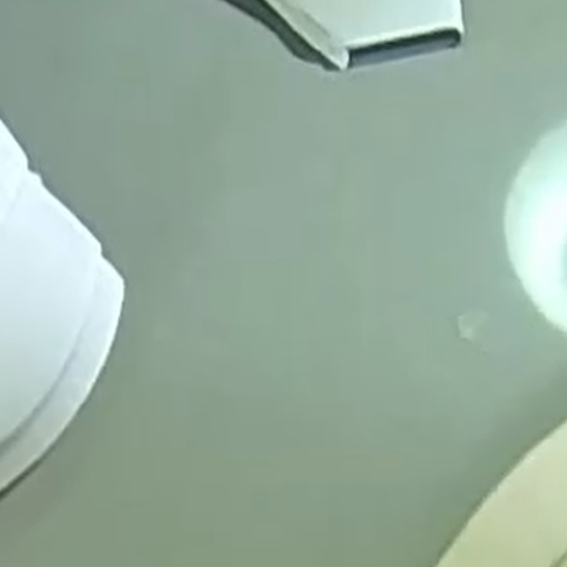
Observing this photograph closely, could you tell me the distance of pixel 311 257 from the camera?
271 millimetres

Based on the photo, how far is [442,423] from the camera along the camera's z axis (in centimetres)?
25.8

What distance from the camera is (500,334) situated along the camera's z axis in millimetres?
264

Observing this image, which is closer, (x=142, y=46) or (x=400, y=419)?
(x=400, y=419)

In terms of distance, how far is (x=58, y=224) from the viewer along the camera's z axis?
262 mm

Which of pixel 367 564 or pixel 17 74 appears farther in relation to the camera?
pixel 17 74

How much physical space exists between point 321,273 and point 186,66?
0.06 meters

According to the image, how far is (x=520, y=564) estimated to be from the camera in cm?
24.2

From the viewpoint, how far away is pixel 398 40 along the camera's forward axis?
0.953 feet

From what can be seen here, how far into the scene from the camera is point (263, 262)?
27.1 cm

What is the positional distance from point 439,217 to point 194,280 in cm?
5.6

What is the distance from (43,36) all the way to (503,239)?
4.55 inches

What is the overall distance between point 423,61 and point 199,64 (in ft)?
0.17

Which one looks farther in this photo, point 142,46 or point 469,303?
point 142,46

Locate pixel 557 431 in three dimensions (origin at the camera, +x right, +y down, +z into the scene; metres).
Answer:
(0.058, 0.031, 0.254)

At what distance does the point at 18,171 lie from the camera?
0.26 m

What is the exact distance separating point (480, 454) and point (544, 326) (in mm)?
32

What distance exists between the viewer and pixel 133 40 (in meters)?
0.29

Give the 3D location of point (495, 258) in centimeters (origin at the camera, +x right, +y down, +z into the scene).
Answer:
(4.7, -0.5, 27.1)

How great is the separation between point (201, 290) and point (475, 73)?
0.08m

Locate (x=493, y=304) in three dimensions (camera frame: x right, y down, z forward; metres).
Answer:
(0.046, 0.005, 0.266)
